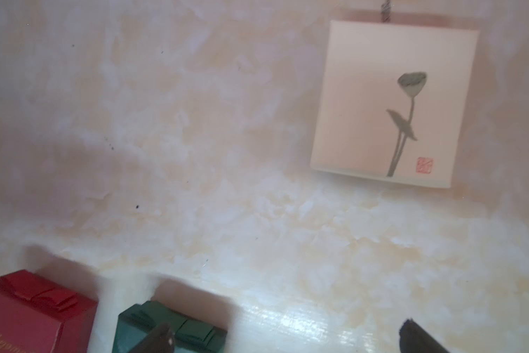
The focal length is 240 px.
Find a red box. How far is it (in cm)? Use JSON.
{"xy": [28, 338], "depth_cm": 19.5}
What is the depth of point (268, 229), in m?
0.200
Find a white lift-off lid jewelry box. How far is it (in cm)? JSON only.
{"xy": [392, 104], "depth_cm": 15.2}
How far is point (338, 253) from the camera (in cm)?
19.3
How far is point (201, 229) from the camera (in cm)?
20.8
